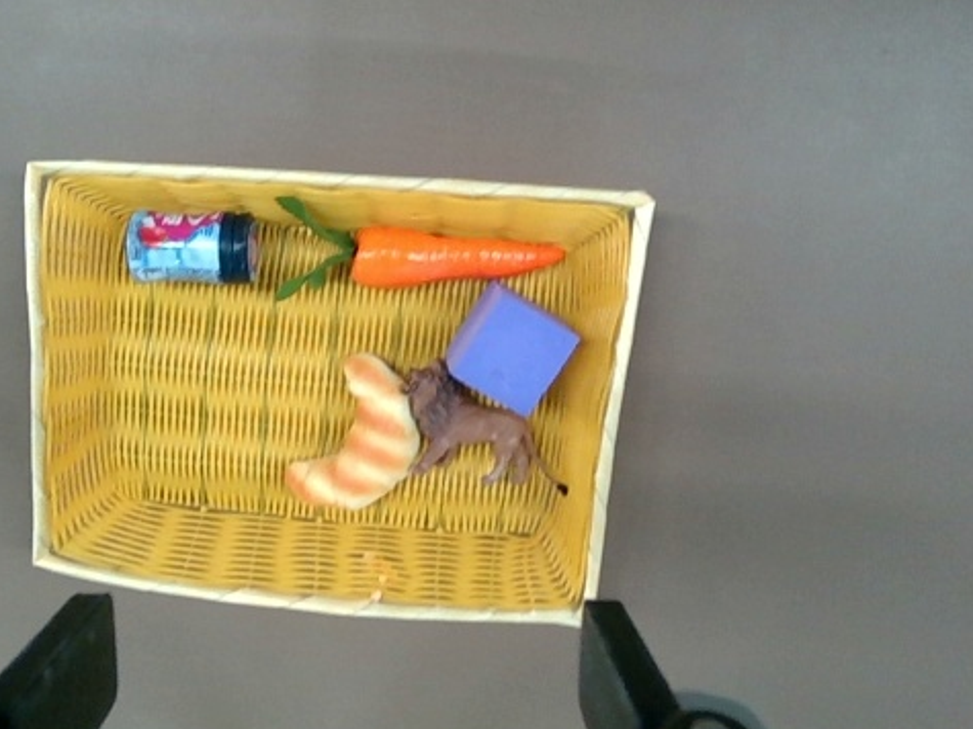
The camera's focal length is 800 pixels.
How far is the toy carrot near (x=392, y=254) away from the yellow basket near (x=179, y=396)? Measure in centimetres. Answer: 19.3 cm
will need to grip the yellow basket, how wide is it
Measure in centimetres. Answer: 37.9 cm
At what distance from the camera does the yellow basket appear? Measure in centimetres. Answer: 57.6 cm
